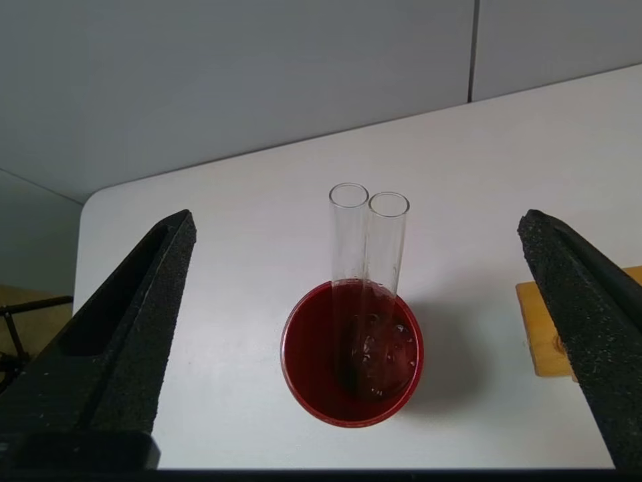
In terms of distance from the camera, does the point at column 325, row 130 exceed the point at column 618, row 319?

Yes.

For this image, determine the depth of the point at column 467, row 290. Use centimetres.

The depth is 32.5 centimeters.

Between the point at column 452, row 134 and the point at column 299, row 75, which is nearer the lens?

The point at column 299, row 75 is closest.

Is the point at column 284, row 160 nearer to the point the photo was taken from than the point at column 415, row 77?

No.

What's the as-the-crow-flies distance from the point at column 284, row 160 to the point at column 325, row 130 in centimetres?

Best guess: 4.6 centimeters.

